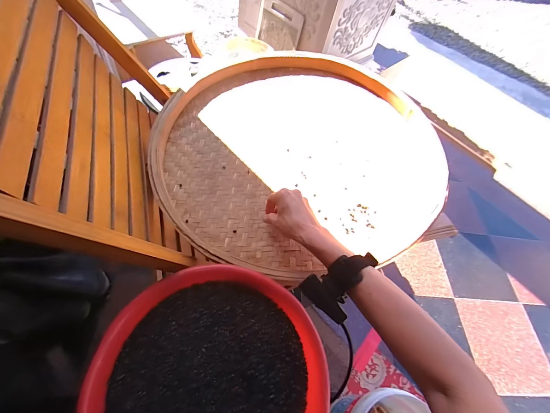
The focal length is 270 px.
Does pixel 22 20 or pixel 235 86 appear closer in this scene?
pixel 22 20

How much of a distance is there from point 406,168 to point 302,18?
3.528 feet

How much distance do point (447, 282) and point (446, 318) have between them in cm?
15.3

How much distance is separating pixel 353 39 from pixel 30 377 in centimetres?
175.9

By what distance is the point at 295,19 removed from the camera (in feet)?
4.186

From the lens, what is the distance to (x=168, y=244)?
0.476 metres

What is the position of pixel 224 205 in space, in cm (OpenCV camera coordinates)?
(-9.4, -0.2, 49.7)

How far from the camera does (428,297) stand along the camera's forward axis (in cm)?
105.8

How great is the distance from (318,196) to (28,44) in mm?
466

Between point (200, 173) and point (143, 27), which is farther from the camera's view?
point (143, 27)

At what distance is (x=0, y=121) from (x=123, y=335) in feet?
0.918

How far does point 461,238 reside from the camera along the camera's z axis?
1.240 m

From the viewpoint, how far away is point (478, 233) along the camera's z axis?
1.397 metres

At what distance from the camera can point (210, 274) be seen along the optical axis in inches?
15.64

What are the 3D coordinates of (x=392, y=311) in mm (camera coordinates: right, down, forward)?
(126, 112, 286)

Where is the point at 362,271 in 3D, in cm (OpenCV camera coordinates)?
(10.5, 7.8, 32.0)

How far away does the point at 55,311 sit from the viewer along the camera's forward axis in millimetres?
707

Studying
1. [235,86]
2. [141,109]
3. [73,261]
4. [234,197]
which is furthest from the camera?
[73,261]

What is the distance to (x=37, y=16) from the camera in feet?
1.171

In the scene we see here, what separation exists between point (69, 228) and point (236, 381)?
10.81 inches

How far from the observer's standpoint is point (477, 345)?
3.197 ft

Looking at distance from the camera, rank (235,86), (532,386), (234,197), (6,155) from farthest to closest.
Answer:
(532,386), (235,86), (234,197), (6,155)

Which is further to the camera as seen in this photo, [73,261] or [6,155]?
[73,261]
